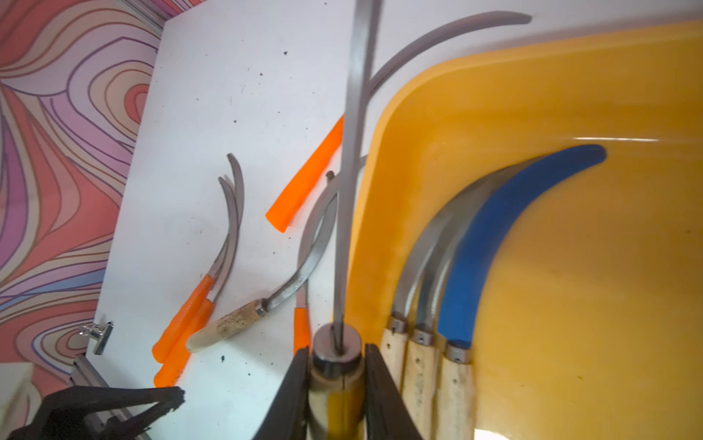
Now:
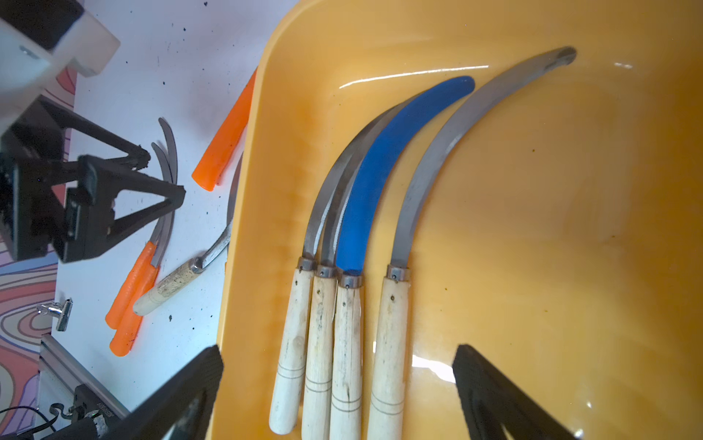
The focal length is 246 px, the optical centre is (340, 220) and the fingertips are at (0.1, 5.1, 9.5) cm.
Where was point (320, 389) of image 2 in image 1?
out of view
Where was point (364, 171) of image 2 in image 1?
[474, 233]
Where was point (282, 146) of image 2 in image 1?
[386, 202]
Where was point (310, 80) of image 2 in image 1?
[414, 138]
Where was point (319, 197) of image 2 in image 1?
[412, 253]
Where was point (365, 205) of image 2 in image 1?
[476, 271]
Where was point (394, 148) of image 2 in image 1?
[511, 211]
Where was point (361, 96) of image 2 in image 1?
[460, 156]
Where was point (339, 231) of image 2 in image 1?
[440, 294]
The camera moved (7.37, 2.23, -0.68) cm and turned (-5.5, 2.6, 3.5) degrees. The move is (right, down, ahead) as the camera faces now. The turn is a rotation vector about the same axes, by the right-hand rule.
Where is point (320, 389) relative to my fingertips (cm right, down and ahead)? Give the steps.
Match in image 1: out of view, so can't triangulate
Estimated depth: about 19.6 cm
Right of the camera: about -1.6 cm
Down from the camera: about 12.6 cm
Offset = (right, down, depth) - fingertips = (-1.6, 12.6, 19.6) - (0.1, 5.1, 9.5) = (-1.7, 7.5, 10.1) cm
Between the fingers? no
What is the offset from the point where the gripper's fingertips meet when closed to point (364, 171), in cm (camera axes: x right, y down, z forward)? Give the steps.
Match in image 1: (474, 233)
Lens distortion: small
Without the rotation = (474, 233) rotated by (5.5, -2.6, -3.5) degrees = (460, 202)
Parallax in x = 460 - 364 = 96 px
Pixels from centre = 460 - 340 = 120 px
Depth = (focal length * move right - pixels from centre * move ahead) / parallax = (246 * 7.37 - 120 * (-0.68)) / 96 = (1813.02 - (-81.6)) / 96 = 1894.62 / 96 = 19.7 cm
Right of the camera: about 1.9 cm
Down from the camera: about -3.7 cm
Offset = (right, down, depth) - fingertips = (1.9, -3.7, 19.7) - (0.1, 5.1, 9.5) = (1.8, -8.8, 10.2) cm
Between the fingers? no
